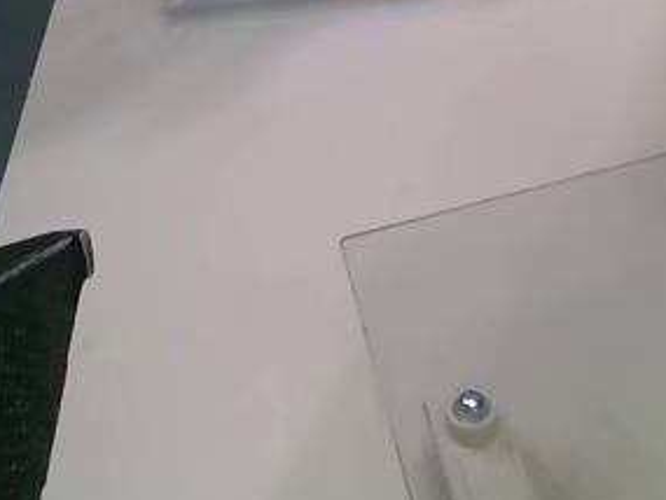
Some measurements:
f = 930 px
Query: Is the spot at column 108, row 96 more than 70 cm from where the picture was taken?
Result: Nope.
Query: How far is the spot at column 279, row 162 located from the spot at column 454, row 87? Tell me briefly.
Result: 8.3 cm
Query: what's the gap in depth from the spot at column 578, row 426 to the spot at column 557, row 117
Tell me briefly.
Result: About 10.6 cm.
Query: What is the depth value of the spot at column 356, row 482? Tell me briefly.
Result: Approximately 26.2 cm.
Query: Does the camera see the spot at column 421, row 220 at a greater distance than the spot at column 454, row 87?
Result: Nope.
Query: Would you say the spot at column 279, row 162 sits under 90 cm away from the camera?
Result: Yep.
